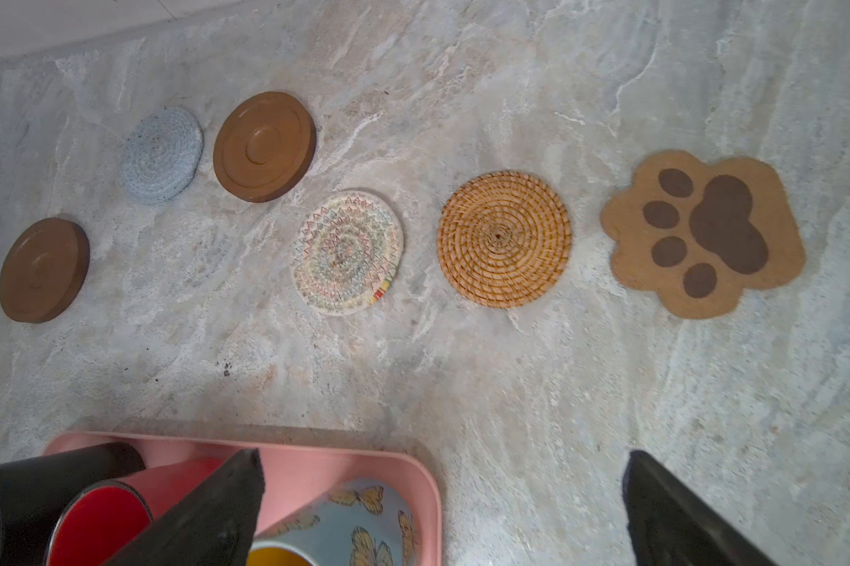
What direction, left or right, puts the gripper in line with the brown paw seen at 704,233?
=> right
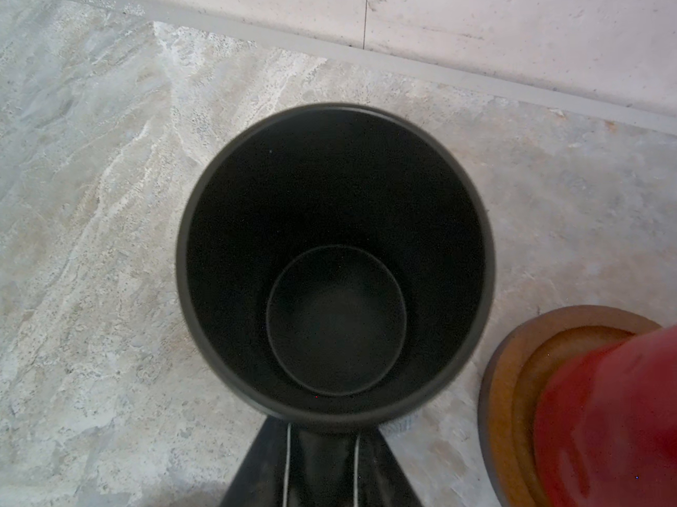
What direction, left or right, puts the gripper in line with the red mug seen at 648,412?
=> right
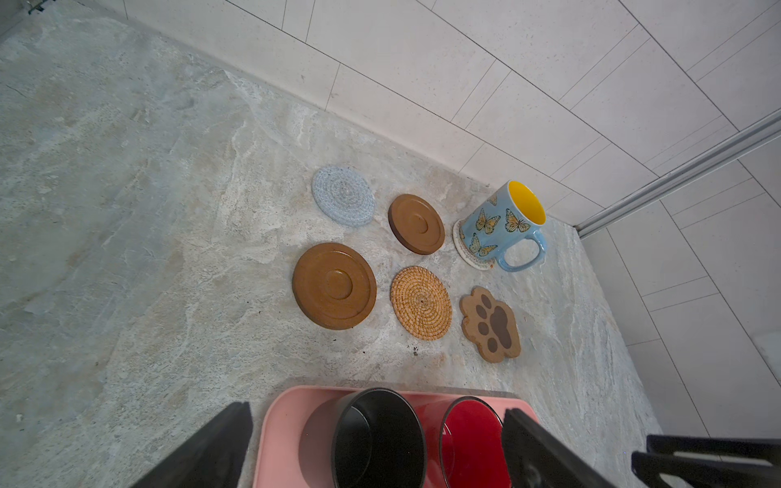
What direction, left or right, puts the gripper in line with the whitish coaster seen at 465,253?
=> right
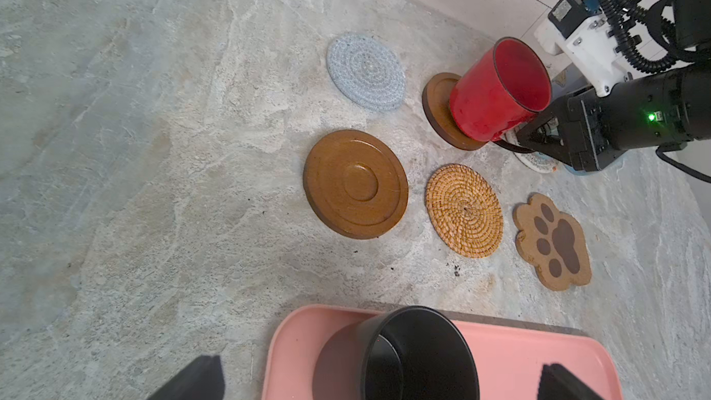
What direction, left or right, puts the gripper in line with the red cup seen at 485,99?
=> right
